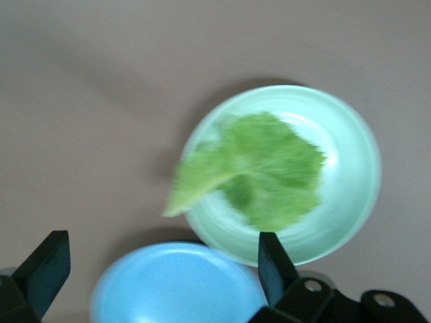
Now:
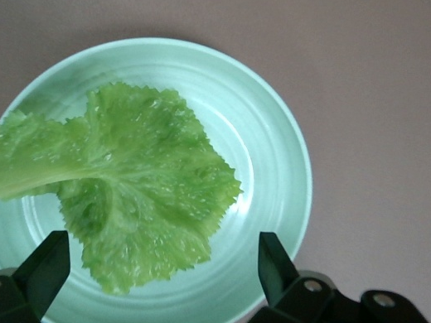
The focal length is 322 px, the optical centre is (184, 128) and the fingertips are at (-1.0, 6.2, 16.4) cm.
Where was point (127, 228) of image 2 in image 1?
[265, 197]
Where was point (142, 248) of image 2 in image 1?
[276, 206]
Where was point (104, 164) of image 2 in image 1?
[243, 165]
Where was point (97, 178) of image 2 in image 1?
[242, 174]
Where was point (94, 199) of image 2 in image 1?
[243, 185]
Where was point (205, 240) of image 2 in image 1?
[311, 193]
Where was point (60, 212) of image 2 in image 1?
[227, 198]
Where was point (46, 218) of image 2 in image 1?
[219, 203]
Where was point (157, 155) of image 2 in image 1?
[270, 151]
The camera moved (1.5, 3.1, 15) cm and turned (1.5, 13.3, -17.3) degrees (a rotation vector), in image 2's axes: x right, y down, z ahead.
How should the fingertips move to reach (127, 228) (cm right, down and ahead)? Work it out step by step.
Same point in image 1: (265, 197)
Lens distortion: small
With the camera's turn undone = (265, 197) rotated by (-1.5, -13.3, 17.3) degrees = (165, 214)
Parallax in x = 165 - 127 = 38 px
Pixels from centre = 165 - 184 = -19 px
Depth = (focal length * move right - pixels from centre * move ahead) / parallax = (322 * 1.5 - (-19) * 15) / 38 = (483 - (-285)) / 38 = 768 / 38 = 20.2 cm
Right of the camera = (x - centre x) * depth / focal length = (127 - 184) * 20.2 / 322 = -3.6 cm
Down from the camera = (y - centre y) * depth / focal length = (228 - 128) * 20.2 / 322 = 6.3 cm
Offset = (right, down, depth) - fingertips = (-3.6, 6.3, 20.2) - (-1.0, 6.2, 16.4) = (-2.6, 0.1, 3.8) cm
Is that point where the fingertips would close? no
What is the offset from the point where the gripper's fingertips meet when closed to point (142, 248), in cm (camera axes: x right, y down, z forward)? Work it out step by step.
Same point in image 1: (276, 206)
Lens distortion: small
With the camera's turn undone = (276, 206) rotated by (-1.5, -13.3, 17.3) degrees = (173, 225)
Parallax in x = 173 - 142 = 31 px
Pixels from centre = 173 - 184 = -11 px
Depth = (focal length * move right - pixels from centre * move ahead) / parallax = (322 * 1.5 - (-11) * 15) / 31 = (483 - (-165)) / 31 = 648 / 31 = 20.9 cm
Right of the camera = (x - centre x) * depth / focal length = (142 - 184) * 20.9 / 322 = -2.7 cm
Down from the camera = (y - centre y) * depth / focal length = (248 - 128) * 20.9 / 322 = 7.8 cm
Offset = (right, down, depth) - fingertips = (-2.7, 7.8, 20.9) - (-1.0, 6.2, 16.4) = (-1.7, 1.6, 4.5) cm
Is that point where the fingertips would close? no
